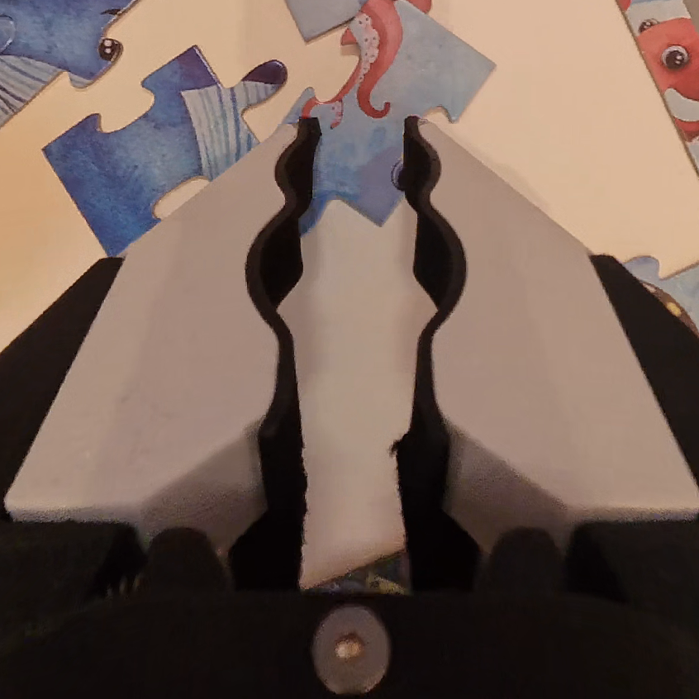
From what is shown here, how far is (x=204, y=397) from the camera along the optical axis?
77 mm

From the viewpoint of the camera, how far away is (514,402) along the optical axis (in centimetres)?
7.6

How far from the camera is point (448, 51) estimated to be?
14.7 centimetres

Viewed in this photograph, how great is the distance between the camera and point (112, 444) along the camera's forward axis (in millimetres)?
73

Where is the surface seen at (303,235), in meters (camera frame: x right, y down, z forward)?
(-0.011, -0.029, 0.161)

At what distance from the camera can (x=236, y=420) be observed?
0.075 m

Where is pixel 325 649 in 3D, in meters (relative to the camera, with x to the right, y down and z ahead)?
(-0.002, 0.021, 0.057)

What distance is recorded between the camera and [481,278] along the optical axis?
0.297ft

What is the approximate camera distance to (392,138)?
0.503 ft

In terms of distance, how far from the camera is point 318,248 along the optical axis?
161 millimetres

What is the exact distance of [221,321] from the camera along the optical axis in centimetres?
8.5
